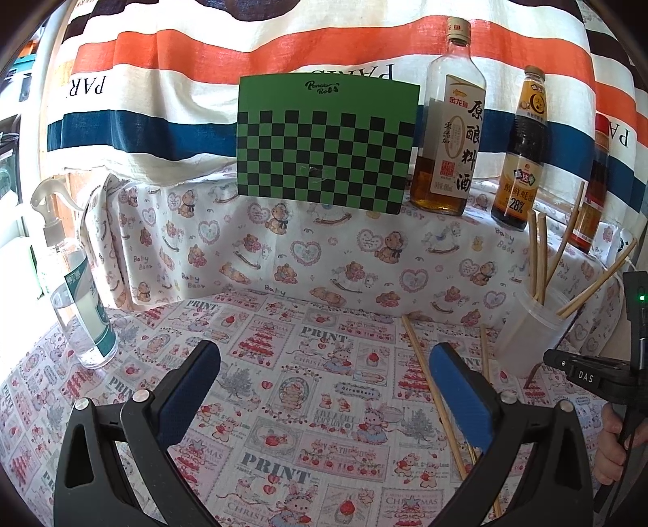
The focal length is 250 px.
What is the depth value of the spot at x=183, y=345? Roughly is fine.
about 24 cm
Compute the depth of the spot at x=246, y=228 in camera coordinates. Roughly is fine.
about 29 cm
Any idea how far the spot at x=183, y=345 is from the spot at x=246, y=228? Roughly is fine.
about 16 cm
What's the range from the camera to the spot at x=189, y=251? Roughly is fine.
about 31 cm
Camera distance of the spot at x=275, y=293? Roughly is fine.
about 33 cm
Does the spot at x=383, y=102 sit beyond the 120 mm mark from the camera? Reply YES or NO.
YES
